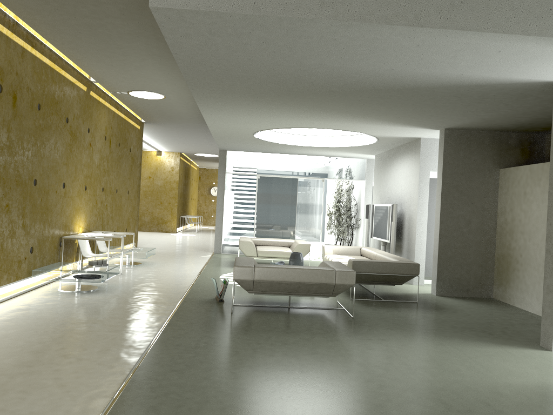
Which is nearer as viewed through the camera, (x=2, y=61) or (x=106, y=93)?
(x=2, y=61)

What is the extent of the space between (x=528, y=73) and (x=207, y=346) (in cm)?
397

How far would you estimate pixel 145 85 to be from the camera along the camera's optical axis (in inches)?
331

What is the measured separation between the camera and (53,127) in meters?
6.83

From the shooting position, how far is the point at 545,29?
366 cm

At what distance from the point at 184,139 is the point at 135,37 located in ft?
31.0

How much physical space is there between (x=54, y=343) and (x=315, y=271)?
2.89 metres

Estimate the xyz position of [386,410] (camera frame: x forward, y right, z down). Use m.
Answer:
(3.15, 0.73, 1.33)

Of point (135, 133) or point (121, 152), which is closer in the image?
point (121, 152)

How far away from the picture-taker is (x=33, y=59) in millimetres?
6104

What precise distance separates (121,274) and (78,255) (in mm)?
801

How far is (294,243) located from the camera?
34.1 feet

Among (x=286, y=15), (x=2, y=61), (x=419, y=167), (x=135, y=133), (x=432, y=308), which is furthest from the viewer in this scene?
(x=135, y=133)

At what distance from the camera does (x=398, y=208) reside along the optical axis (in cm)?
983

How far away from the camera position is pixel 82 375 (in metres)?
3.47

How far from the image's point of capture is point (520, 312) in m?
6.70

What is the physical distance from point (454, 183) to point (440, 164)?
0.38m

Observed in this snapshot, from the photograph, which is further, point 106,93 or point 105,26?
point 106,93

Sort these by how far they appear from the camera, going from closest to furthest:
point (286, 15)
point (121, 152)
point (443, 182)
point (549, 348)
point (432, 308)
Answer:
point (286, 15) < point (549, 348) < point (432, 308) < point (443, 182) < point (121, 152)

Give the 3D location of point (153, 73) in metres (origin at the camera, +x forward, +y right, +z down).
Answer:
(7.57, -1.94, -2.12)

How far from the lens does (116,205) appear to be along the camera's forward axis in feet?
34.1

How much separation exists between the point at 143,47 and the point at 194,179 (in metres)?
19.2

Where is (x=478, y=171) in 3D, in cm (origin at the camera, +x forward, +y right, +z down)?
(775, 327, -58)
